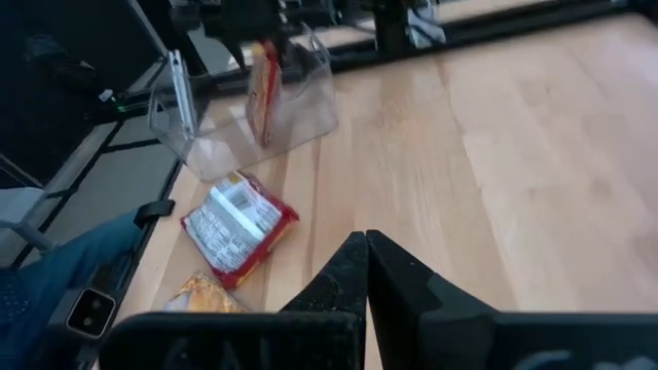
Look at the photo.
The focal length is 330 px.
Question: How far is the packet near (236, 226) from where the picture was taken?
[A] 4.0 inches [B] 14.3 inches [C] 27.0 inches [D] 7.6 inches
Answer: [B]

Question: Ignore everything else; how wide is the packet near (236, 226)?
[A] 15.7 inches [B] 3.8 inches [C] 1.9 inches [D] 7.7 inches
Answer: [B]

